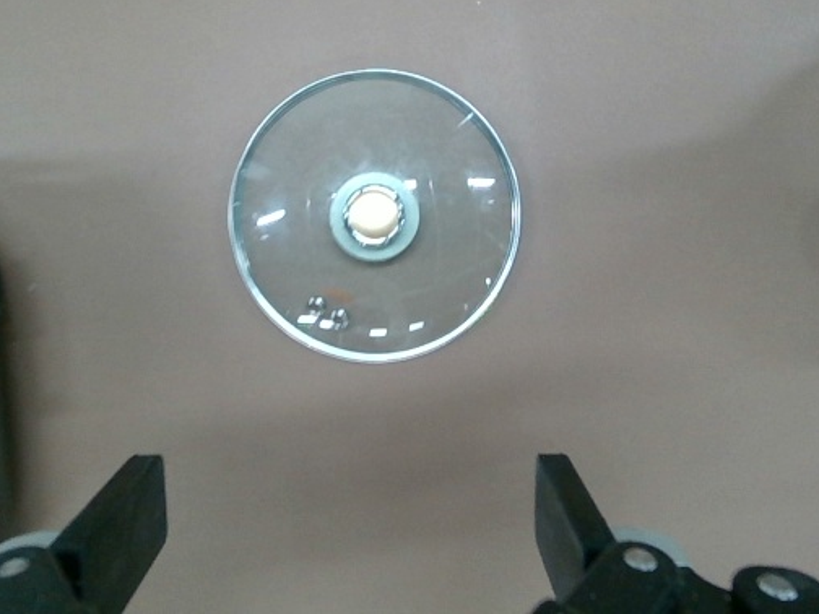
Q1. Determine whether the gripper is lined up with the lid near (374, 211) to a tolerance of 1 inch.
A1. no

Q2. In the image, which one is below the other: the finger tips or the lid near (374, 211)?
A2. The finger tips appear below the lid near (374, 211) in the image.

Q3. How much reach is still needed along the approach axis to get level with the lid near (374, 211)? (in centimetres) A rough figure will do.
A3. About 32 centimetres, forward only.

